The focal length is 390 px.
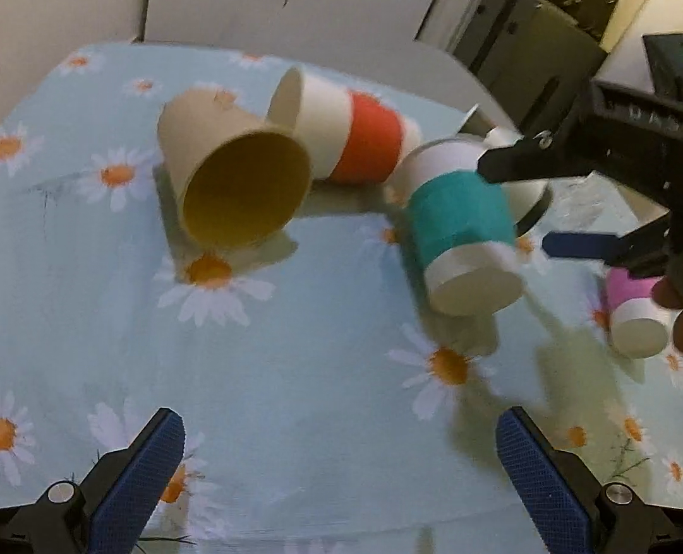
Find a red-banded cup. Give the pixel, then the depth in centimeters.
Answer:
[347,137], 21.6 centimeters

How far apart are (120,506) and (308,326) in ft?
0.424

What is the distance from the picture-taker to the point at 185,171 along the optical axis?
158 mm

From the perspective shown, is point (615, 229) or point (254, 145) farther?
point (615, 229)

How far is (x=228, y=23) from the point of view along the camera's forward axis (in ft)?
3.857

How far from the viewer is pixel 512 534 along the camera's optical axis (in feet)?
0.481

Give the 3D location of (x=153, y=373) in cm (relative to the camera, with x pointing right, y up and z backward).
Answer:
(-7.9, -4.0, -14.7)

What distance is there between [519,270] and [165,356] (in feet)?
0.581

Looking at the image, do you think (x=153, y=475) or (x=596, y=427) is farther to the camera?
(x=596, y=427)

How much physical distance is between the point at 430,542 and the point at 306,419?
0.079 meters

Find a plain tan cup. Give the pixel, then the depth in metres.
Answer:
[233,184], 0.206 metres

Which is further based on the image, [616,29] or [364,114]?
[616,29]

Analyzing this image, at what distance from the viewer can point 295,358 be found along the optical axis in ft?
0.573

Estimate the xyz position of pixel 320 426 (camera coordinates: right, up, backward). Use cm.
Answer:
(-0.9, -6.4, -15.7)

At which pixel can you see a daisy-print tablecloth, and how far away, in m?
[43,323], 0.140 m

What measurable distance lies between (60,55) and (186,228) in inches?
37.41

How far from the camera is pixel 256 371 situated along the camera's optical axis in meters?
0.164

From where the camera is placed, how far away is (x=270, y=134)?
174mm

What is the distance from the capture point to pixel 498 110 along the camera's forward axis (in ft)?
2.138

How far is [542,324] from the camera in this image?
248 mm
